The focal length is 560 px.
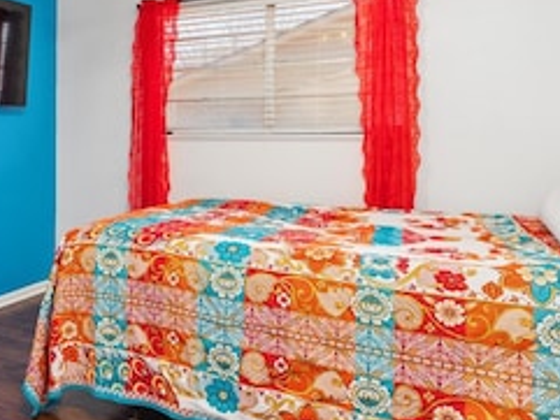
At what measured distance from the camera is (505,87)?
3424 mm

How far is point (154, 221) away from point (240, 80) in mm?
1533

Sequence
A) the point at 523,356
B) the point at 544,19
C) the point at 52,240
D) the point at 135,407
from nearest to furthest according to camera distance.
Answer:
1. the point at 523,356
2. the point at 135,407
3. the point at 544,19
4. the point at 52,240

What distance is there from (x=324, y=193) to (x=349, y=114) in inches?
19.8

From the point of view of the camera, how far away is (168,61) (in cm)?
369

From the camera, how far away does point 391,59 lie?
3407mm

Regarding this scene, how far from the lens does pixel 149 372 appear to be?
2186 millimetres

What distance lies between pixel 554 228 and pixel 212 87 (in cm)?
208

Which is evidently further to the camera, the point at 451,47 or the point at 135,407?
the point at 451,47

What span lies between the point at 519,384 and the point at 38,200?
313cm

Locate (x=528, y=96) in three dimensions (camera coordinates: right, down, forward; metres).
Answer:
(1.22, -0.64, 3.41)

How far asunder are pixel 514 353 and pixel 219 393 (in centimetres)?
92

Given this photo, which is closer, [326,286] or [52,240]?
[326,286]

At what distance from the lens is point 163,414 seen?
2309mm

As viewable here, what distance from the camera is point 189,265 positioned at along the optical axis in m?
2.12

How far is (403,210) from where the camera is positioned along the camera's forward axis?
3.45 m

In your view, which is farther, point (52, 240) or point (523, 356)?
point (52, 240)

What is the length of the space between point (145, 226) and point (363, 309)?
0.92m

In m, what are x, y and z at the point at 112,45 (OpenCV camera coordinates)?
(-1.23, -1.22, 3.85)

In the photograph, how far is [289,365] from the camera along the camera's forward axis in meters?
2.07

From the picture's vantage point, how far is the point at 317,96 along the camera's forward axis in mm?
3603

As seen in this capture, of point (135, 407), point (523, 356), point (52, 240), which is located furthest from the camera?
point (52, 240)

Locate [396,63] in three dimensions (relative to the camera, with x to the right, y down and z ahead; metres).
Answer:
(0.60, -0.85, 3.41)
